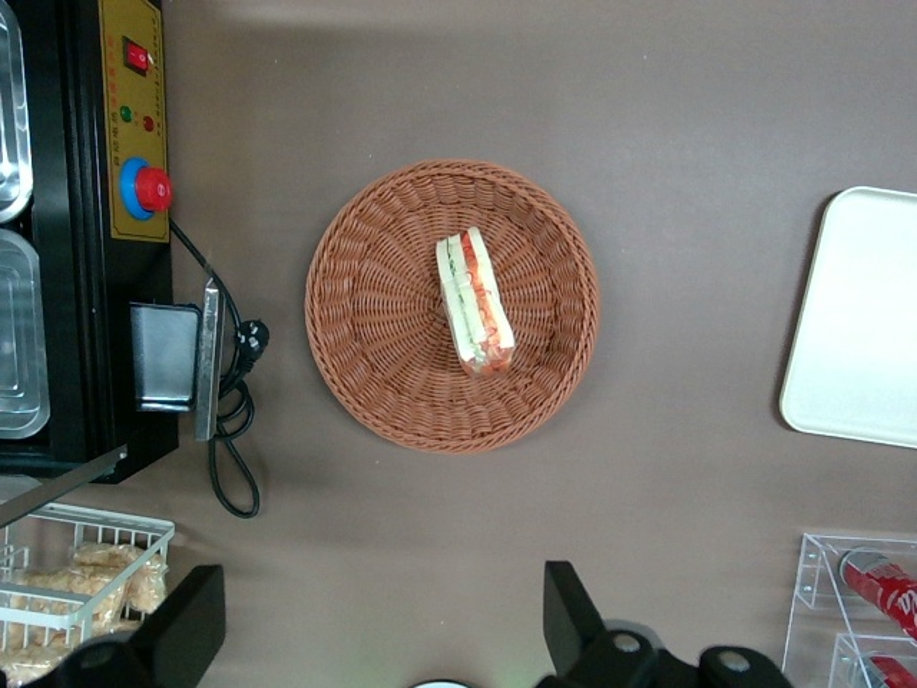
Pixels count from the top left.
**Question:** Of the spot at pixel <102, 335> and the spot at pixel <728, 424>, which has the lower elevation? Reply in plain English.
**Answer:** It's the spot at pixel <728, 424>.

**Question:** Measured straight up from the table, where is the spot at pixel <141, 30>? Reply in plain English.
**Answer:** Its height is 5 cm.

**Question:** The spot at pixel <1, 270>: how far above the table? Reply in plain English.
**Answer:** It's 11 cm up.

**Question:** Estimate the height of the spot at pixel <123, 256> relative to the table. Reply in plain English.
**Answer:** It's 9 cm up.

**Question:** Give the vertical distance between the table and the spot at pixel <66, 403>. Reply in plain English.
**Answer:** Its height is 13 cm.

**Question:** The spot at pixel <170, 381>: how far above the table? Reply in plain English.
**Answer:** It's 6 cm up.

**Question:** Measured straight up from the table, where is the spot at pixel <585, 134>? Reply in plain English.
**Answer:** It's 0 cm up.

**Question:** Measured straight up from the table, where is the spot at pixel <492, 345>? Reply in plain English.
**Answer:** Its height is 12 cm.

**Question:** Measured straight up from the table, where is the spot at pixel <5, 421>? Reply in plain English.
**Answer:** It's 11 cm up.

